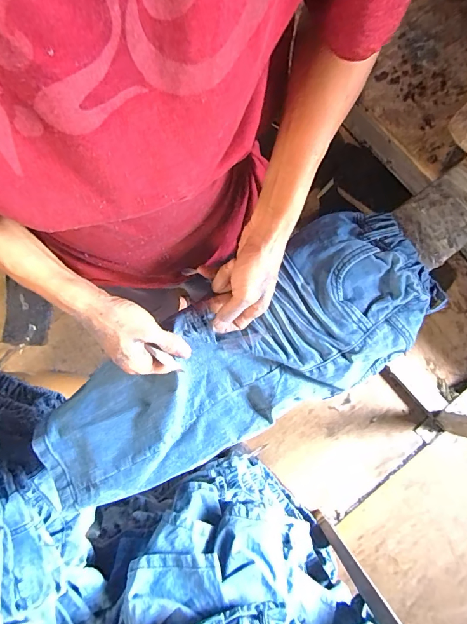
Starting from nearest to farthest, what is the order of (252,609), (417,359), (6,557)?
(6,557) → (252,609) → (417,359)

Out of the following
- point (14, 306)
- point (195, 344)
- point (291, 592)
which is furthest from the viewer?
point (14, 306)

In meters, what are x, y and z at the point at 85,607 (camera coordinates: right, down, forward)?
(-0.281, 0.562, 0.712)

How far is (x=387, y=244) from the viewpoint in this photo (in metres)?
0.50

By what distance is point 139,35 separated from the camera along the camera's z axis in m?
0.21

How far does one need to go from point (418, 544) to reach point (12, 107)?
5.239 feet

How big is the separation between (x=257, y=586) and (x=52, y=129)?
81.3 centimetres

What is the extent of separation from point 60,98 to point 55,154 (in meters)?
0.05

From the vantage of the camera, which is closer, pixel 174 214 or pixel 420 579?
pixel 174 214

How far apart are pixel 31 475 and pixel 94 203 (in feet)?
1.54

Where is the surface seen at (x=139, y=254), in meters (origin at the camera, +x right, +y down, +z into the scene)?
(-0.105, -0.064, 0.416)

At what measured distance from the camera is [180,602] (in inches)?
27.16

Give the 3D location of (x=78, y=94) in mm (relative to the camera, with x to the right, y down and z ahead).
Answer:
(-91, -127, 218)

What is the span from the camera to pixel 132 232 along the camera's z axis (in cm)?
37.8

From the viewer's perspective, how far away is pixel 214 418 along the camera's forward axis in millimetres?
470

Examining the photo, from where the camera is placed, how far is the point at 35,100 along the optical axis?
0.706 ft

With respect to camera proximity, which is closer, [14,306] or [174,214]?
[174,214]

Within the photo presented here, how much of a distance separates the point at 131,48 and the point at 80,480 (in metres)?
0.46

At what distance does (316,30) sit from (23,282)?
0.36 meters

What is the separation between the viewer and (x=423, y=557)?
1277mm

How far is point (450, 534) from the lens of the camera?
1.28 metres

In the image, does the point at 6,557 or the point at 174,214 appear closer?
the point at 174,214

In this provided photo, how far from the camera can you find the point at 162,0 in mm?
192
